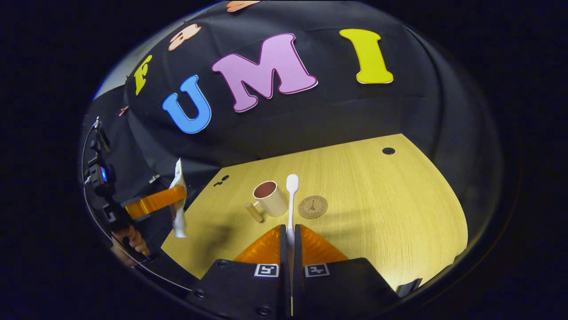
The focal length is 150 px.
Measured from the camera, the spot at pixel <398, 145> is 0.448 m away.
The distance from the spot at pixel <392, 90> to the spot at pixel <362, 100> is 0.157 m.
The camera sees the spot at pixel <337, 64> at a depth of 0.366 m.
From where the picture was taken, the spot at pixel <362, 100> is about 0.455 m away.
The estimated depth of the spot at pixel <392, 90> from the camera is 0.377 m.
